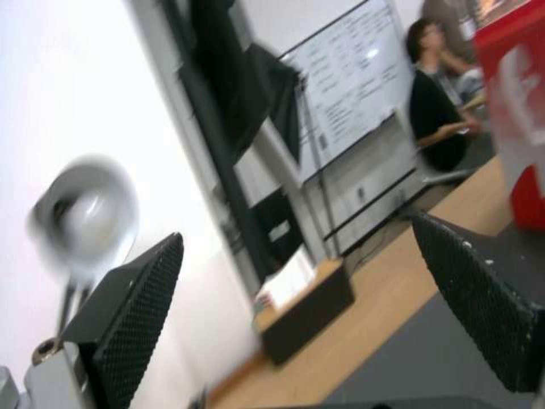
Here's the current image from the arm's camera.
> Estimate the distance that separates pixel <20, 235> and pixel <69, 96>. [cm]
~26.9 cm
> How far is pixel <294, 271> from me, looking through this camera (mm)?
I'd estimate 668 mm.
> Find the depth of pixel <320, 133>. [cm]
That's 214.6 cm.
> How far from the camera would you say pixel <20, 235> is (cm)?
About 63.9 cm from the camera.
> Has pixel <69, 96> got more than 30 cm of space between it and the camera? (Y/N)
Y
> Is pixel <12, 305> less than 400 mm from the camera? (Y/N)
N
